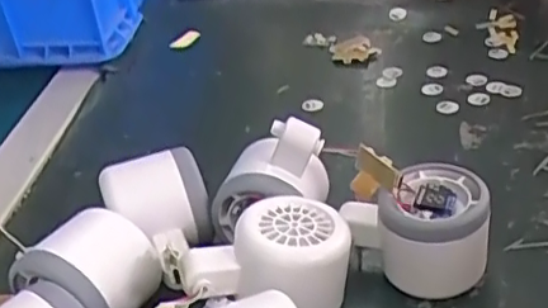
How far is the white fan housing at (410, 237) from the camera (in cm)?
39.1
